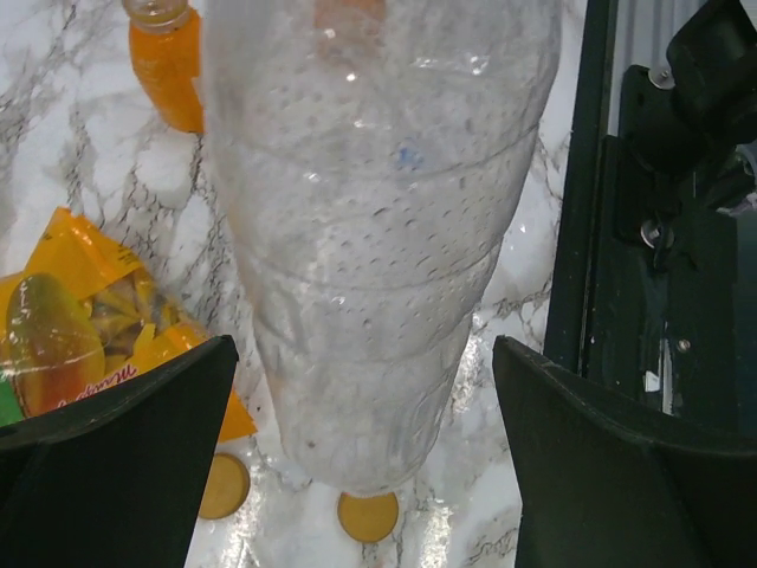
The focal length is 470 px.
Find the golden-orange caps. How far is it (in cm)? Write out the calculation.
Location: (368, 517)
Edge pixels: (338, 519), (398, 517)
Apparent span = √((398 - 338)² + (519 - 517)²) = 60 px
Real span ≈ 3.9 cm
Depth = focal length × real span / apparent span = 470 × 3.9 / 60 = 30.6 cm
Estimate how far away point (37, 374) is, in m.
0.247
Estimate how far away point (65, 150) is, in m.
0.371
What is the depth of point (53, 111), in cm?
38.2
